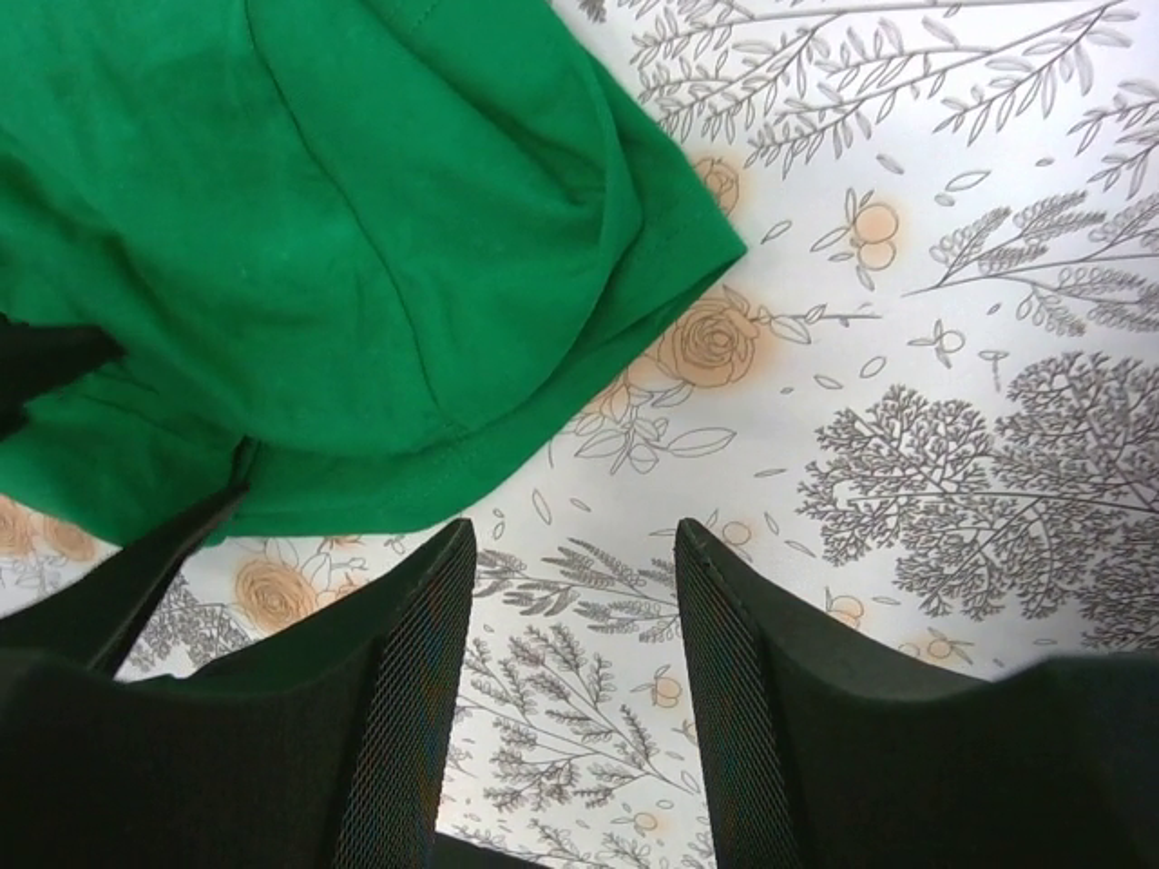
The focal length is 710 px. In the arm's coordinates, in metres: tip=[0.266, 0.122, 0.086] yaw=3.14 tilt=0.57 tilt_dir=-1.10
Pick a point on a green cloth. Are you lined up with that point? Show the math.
Green cloth: at (372, 234)
Going straight down, the gripper lands at: (645, 420)
Offset right in the picture ≈ -0.075 m
Offset up in the picture ≈ 0.055 m
Picture right, in the arm's axes = (cos(yaw), sin(yaw)) = (cos(3.14), sin(3.14)) = (-1.000, 0.002)
Picture up, in the arm's axes = (-sin(yaw), cos(yaw)) = (-0.002, -1.000)
Move = offset right * picture right + offset up * picture up = -0.075 * (-1.000, 0.002) + 0.055 * (-0.002, -1.000) = (0.075, -0.055) m
New position = tip + move = (0.266, 0.122) + (0.075, -0.055) = (0.341, 0.067) m
Length of the move = sqrt(0.075^2 + (-0.055)^2) = 0.093 m
Lined up (within 0.02 m)? 0.093 >= 0.02, so no
